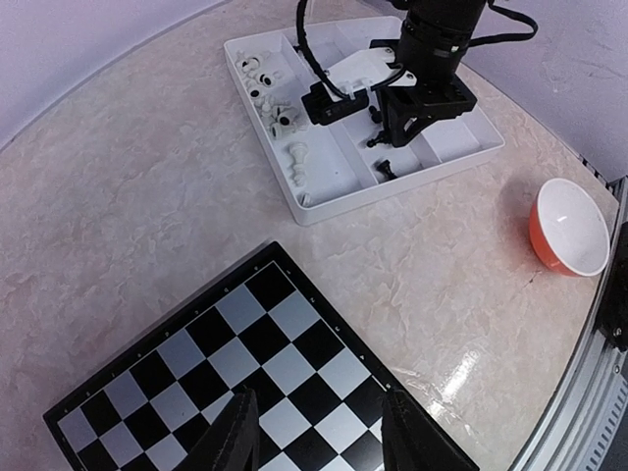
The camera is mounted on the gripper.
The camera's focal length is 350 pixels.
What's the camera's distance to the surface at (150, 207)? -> roughly 32.4 cm
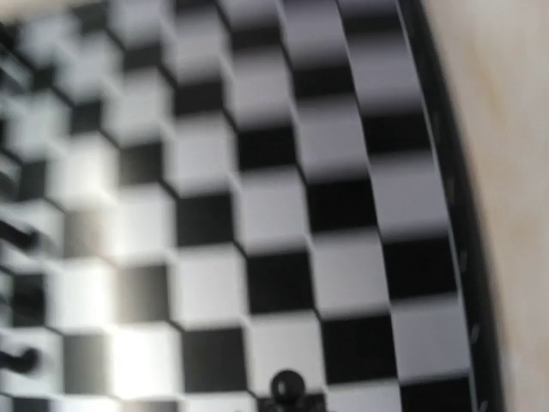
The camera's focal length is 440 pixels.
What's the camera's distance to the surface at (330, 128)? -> roughly 21.1 cm
